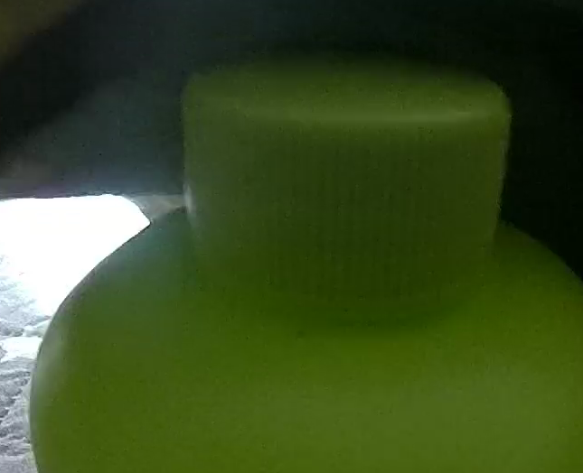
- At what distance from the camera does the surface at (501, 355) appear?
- about 6.2 centimetres
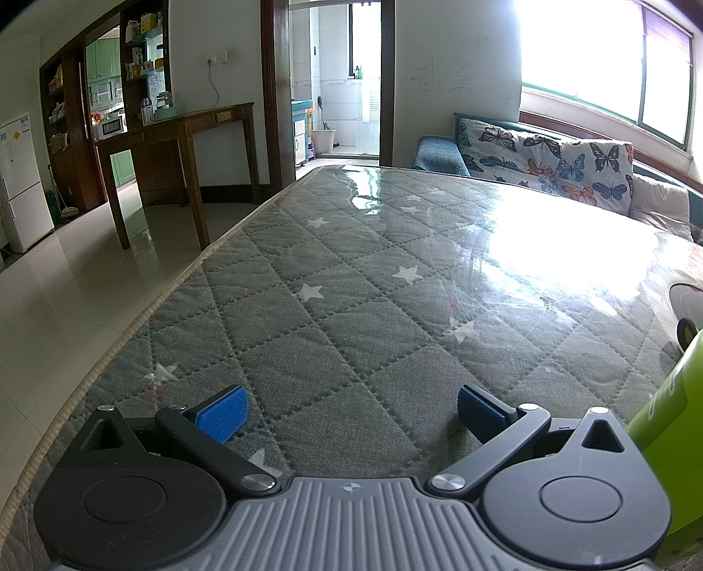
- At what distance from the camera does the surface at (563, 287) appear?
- about 23.8 centimetres
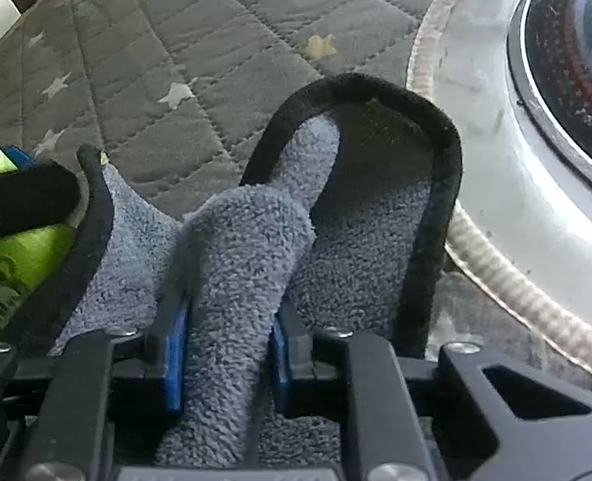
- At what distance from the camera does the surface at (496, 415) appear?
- about 7.1 centimetres
